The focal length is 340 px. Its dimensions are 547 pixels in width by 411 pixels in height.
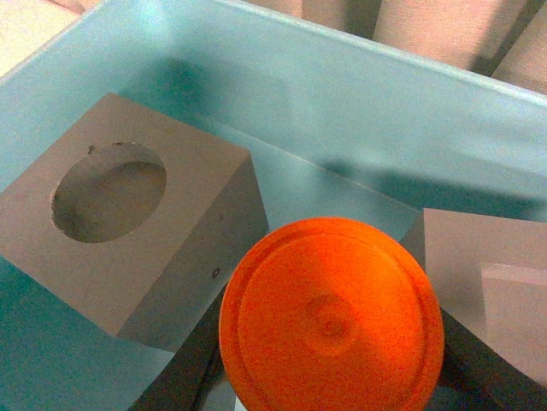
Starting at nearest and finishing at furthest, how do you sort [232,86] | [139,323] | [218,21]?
[139,323] < [218,21] < [232,86]

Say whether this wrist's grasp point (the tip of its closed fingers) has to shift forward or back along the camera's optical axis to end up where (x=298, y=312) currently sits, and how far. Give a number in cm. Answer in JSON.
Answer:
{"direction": "back", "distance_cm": 2.9}

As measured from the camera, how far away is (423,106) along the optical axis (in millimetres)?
168

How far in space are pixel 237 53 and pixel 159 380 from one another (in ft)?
0.64

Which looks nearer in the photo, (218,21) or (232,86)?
(218,21)

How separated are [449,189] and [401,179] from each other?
1.14 inches

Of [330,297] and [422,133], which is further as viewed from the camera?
[422,133]

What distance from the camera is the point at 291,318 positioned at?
0.234 feet

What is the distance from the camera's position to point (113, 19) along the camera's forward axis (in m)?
0.20

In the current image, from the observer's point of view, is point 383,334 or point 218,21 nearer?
point 383,334

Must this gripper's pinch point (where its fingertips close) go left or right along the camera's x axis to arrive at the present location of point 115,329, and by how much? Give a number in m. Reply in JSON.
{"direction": "left", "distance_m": 0.064}

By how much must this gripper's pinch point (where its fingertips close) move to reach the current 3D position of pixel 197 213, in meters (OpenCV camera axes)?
(-0.040, -0.021, 0.042)

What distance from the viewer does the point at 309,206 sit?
0.772 feet

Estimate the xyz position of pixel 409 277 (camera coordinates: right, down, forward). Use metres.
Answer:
(0.029, 0.015, 0.073)

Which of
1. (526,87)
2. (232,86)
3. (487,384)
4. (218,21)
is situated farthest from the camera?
(232,86)

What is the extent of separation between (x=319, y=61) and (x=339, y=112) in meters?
0.03

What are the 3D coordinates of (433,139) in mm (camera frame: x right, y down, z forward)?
(84, -37, 178)

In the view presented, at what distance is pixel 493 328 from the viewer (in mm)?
117

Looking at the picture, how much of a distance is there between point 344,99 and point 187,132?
0.09m

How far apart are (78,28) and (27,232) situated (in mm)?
117

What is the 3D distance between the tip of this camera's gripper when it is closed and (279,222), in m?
0.13

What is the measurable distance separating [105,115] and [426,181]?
0.602ft

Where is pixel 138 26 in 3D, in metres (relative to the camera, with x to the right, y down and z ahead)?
(-0.086, -0.116, 0.213)

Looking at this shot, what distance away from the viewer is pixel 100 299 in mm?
127

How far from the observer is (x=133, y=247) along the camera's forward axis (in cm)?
13.6

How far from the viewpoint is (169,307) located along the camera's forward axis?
0.15 meters

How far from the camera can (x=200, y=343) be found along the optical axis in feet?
0.23
